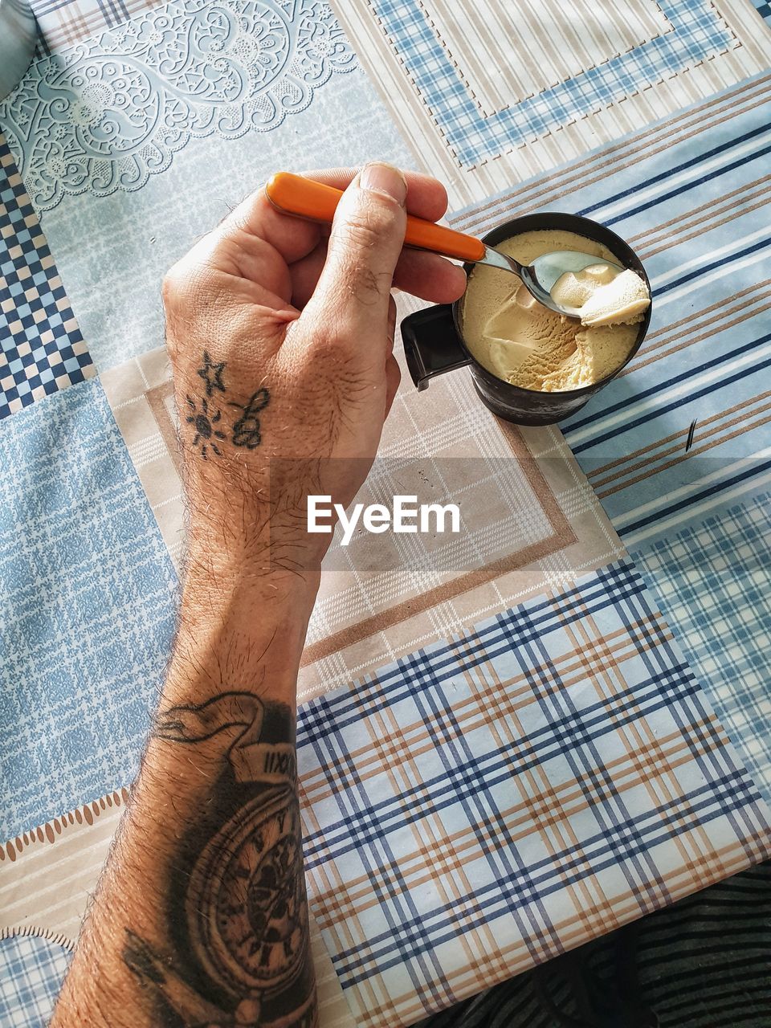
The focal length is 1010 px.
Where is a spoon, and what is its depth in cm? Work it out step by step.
Position in the image: (435, 239)
Edges: (265, 187), (620, 271)
Size in pixels = sqrt((620 - 265)^2 + (271 - 187)^2) = 365 px
Real size: about 13.6 cm
Distance from the camera = focal length * real size / size in pixels = 1010 * 13.6 / 365 = 37.6 cm
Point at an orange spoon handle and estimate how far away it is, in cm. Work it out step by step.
Position in the image: (327, 205)
Edges: (265, 186), (483, 254)
Size in pixels = sqrt((483 - 265)^2 + (254 - 186)^2) = 228 px
Real size: about 8.5 cm
Distance from the camera = focal length * real size / size in pixels = 1010 * 8.5 / 228 = 37.7 cm
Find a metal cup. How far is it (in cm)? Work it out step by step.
Position in the image: (454, 352)
Edges: (418, 389), (628, 245)
Size in pixels = sqrt((628 - 418)^2 + (389 - 245)^2) = 255 px
Real size: about 9.4 cm
Distance from the camera = focal length * real size / size in pixels = 1010 * 9.4 / 255 = 37.2 cm
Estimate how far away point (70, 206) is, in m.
0.47
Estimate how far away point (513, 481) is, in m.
0.42
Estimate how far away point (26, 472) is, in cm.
44.4
